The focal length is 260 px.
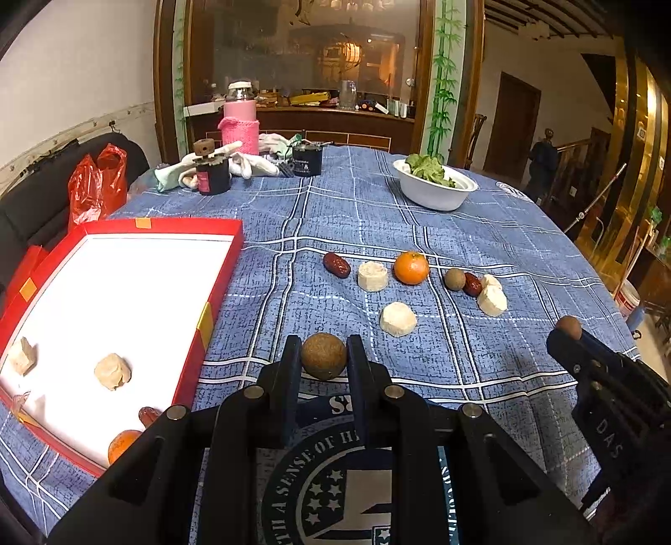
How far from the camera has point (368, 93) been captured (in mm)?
1039

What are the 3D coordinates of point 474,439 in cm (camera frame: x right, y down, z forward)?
(4.1, 4.5, 5.1)

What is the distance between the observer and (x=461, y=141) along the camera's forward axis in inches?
41.26

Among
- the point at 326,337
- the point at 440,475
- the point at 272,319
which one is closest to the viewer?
the point at 440,475

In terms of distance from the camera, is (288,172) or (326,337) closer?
(326,337)

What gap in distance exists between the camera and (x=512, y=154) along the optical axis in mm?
3477

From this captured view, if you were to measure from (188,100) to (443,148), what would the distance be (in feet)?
4.686

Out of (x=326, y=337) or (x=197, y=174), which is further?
(x=197, y=174)

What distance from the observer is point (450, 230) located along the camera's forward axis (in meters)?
0.318

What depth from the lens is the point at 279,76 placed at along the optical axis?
3.535ft

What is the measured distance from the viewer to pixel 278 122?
106.8 cm

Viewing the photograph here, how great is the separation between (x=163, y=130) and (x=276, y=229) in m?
1.571

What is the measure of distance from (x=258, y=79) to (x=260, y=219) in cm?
132.4

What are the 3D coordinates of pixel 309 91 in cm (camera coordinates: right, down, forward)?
(-6.8, -93.5, 108.0)

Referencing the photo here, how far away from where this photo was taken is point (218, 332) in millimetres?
186

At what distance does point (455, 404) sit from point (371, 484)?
0.079m

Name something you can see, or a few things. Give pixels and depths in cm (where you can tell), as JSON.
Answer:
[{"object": "brown round fruit", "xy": [324, 356], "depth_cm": 10.4}, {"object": "pink-sleeved bottle", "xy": [240, 120], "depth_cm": 42.4}, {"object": "small brown fruit", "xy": [454, 279], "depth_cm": 23.1}, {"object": "date", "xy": [149, 416]}, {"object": "blue checked tablecloth", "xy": [336, 210], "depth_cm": 33.9}, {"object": "red tray", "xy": [218, 285], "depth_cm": 19.4}]

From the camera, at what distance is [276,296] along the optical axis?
210 millimetres
